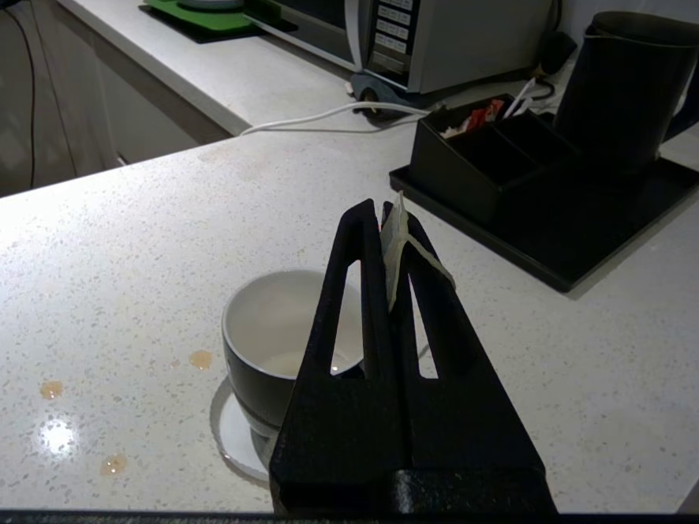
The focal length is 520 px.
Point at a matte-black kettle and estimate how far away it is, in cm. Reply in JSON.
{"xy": [644, 49], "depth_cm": 54.0}
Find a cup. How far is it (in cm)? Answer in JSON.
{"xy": [268, 313], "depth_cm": 34.3}
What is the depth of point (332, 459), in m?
0.07
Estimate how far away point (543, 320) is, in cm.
45.8
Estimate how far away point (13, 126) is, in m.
1.58
